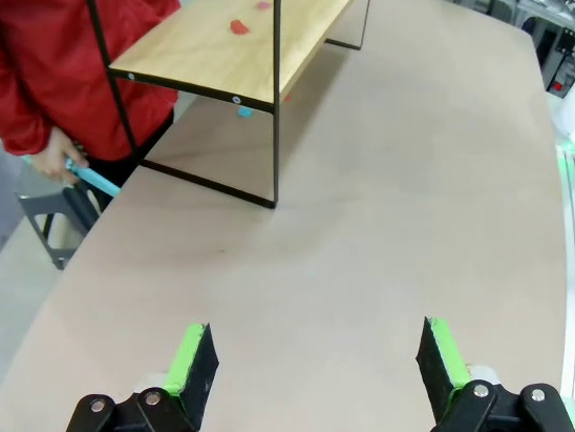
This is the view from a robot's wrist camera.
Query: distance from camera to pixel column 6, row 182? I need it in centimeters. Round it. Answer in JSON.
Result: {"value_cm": 152}
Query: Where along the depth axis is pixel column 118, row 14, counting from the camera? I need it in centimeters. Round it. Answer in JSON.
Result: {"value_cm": 51}
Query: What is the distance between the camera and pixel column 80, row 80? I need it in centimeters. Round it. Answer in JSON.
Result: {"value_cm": 52}
